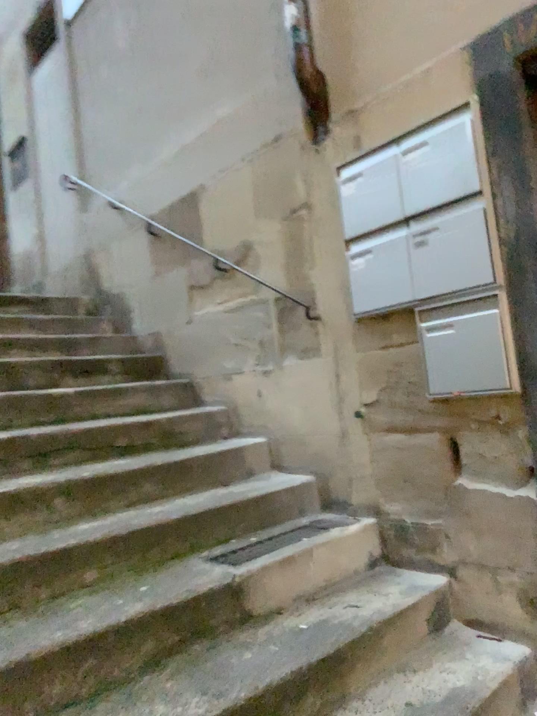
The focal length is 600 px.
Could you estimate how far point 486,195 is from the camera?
193 cm

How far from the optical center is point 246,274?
9.76ft

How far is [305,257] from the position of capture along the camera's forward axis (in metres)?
2.65

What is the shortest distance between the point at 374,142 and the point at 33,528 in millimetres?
1835

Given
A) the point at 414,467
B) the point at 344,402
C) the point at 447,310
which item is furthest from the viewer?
the point at 344,402

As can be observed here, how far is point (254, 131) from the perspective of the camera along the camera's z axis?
2877mm

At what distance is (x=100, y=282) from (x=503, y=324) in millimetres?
2944

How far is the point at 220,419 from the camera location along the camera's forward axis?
2936 mm

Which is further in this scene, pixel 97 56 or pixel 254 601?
pixel 97 56

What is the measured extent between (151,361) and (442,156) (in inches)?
80.6

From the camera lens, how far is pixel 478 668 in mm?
1751

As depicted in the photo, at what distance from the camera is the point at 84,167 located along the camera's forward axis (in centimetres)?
441

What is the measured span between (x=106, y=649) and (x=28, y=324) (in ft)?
8.20

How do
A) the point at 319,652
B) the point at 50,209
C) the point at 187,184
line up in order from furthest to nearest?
the point at 50,209 > the point at 187,184 > the point at 319,652

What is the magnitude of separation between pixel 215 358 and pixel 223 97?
54.5 inches

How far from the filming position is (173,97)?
3594 millimetres

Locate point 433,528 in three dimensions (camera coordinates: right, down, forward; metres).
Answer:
(0.59, 0.64, 2.14)

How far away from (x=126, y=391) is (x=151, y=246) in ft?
3.54

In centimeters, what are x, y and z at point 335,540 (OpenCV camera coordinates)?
(25, 68, 216)

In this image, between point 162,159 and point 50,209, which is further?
point 50,209

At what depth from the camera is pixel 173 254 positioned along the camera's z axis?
353 cm

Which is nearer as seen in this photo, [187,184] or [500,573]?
[500,573]

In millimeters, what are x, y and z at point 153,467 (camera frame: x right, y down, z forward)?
(-460, 474, 2426)
